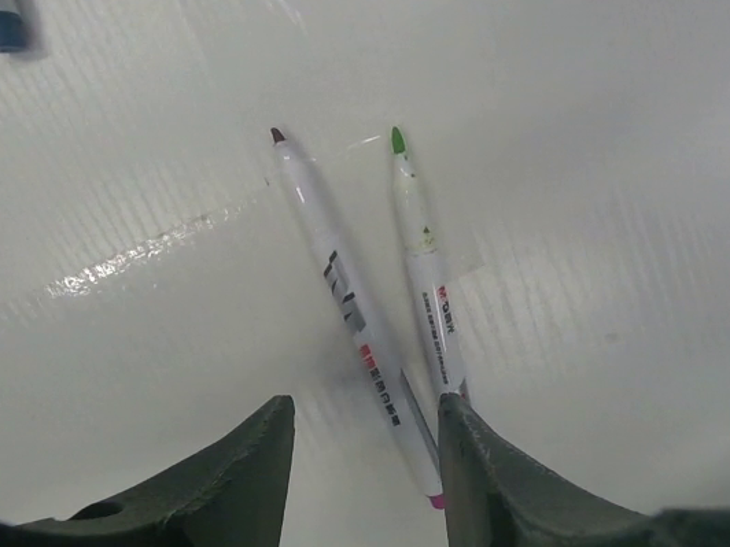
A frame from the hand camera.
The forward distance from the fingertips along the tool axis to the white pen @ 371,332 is 2.6 cm.
